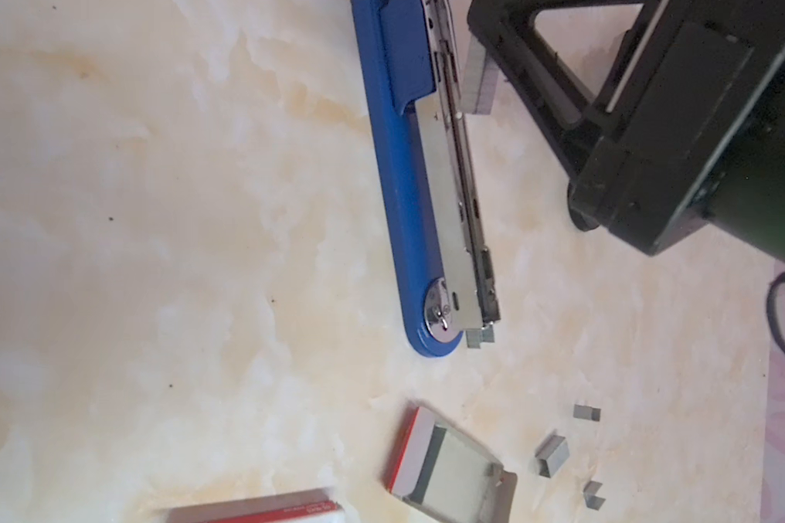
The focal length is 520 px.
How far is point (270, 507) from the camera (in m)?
0.199
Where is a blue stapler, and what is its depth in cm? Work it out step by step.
Position in the image: (404, 23)
Edges: (370, 118), (460, 103)
Size in the image = √((460 − 370)² + (118 − 103)²) = 91 px
Actual size ≈ 3.8 cm
Depth = focal length × actual size ÷ size in the image = 520 × 3.8 ÷ 91 = 21.7 cm
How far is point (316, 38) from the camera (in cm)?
20.5
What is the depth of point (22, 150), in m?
0.146
